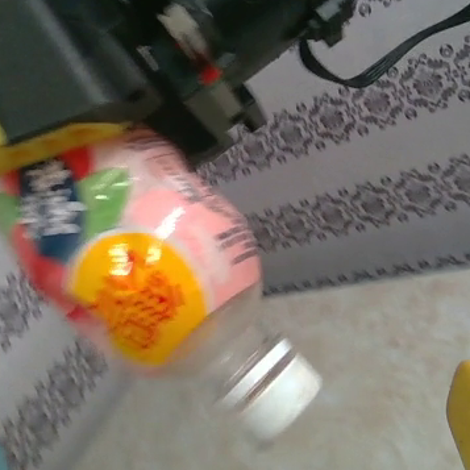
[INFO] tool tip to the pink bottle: 71 mm
